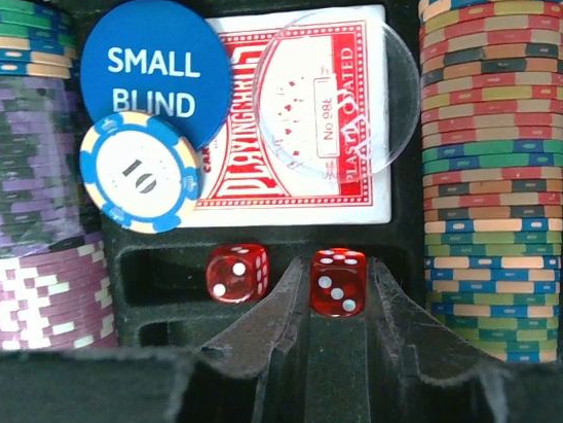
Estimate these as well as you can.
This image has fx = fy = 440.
In a straight line, how far is the red die at pixel (338, 287) from the fingertips? Measure in mm.
Around 11 millimetres
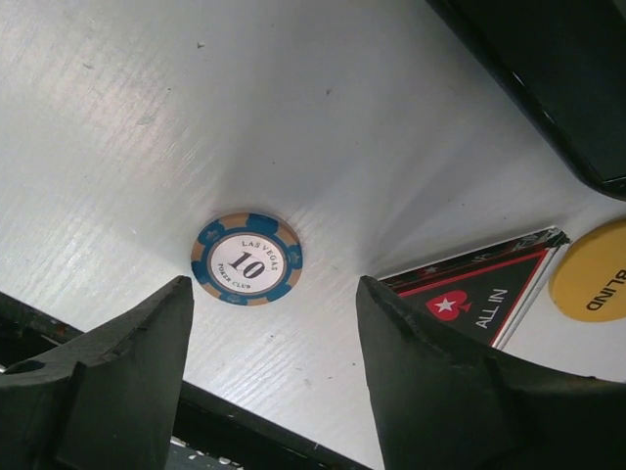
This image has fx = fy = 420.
In a straight line, how far is the yellow BIG BLIND button at pixel (619, 267) from the fingertips? Measure in mm.
Around 126 millimetres
